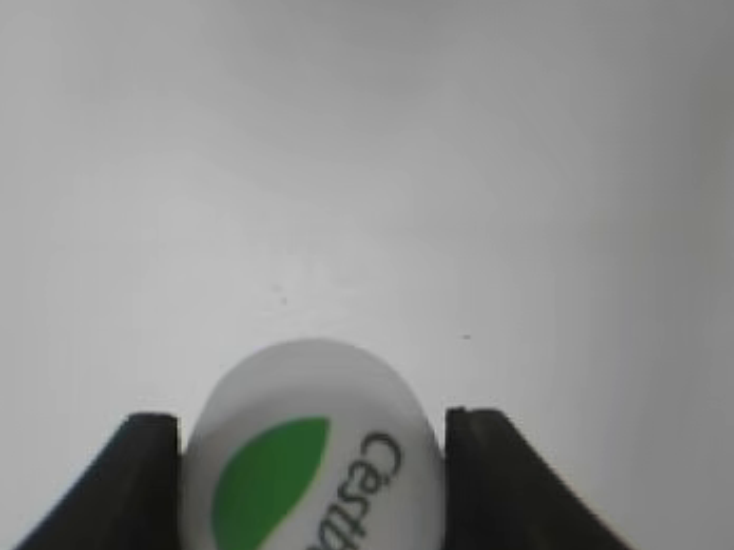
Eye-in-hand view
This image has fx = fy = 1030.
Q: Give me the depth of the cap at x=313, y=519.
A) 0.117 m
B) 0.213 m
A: A) 0.117 m
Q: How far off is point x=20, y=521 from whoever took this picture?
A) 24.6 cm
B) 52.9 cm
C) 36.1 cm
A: A) 24.6 cm
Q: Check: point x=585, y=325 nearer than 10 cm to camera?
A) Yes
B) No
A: B) No
